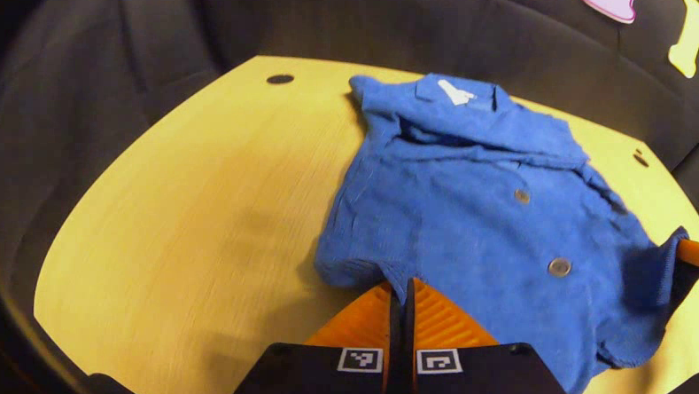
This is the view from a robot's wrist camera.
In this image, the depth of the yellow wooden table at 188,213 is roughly 258 mm.
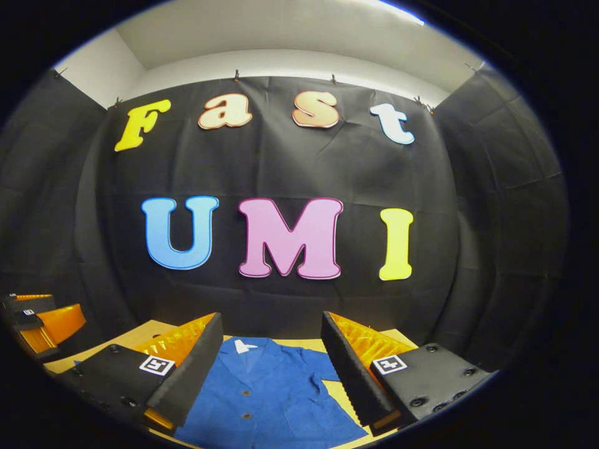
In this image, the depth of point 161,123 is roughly 698 mm.
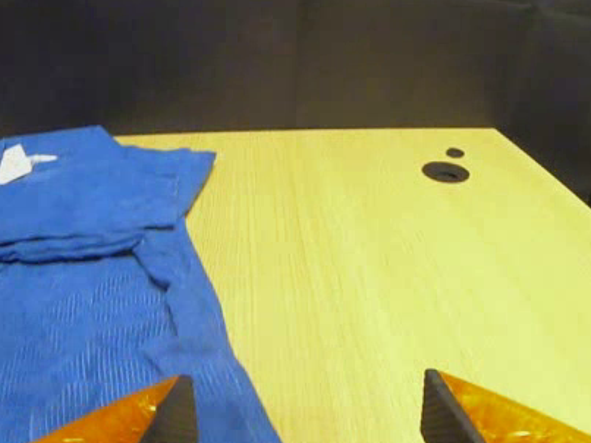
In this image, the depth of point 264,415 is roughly 220 mm.
